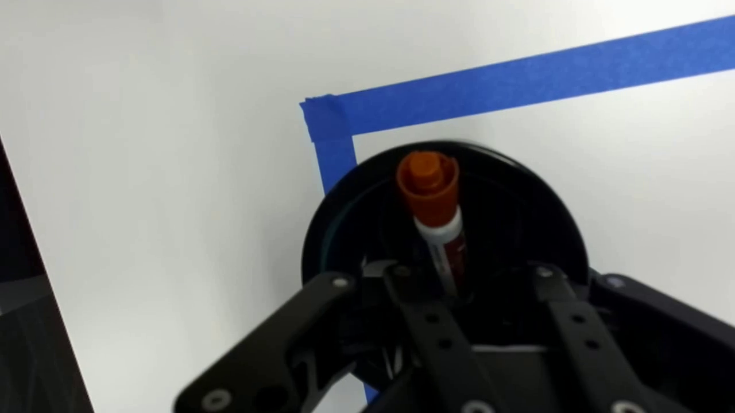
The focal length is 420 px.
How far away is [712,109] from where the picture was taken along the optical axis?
0.195 m

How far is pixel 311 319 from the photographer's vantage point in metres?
0.103

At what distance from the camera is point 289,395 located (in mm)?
84

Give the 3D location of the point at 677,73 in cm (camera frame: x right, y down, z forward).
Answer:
(14.2, -6.3, 19.6)

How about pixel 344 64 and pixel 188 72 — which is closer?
pixel 344 64

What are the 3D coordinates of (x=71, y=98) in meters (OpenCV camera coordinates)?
(-0.201, -0.074, 0.284)

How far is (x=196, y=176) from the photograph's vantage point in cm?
27.2

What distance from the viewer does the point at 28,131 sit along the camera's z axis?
0.298 metres

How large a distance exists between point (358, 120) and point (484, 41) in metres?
0.077

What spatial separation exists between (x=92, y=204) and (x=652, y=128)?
34.7 cm

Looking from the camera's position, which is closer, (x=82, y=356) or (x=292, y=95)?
(x=292, y=95)

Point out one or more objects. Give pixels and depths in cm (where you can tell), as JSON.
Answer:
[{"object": "barrel", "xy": [449, 252]}, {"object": "marker", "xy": [438, 229], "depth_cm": 13.3}, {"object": "tape", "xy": [517, 84], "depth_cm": 21.4}]

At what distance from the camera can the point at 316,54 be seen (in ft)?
0.775

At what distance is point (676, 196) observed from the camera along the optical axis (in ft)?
0.677

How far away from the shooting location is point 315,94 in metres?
0.241

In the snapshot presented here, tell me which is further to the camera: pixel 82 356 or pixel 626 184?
pixel 82 356

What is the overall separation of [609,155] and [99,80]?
309 mm

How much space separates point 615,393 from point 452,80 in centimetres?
17.9
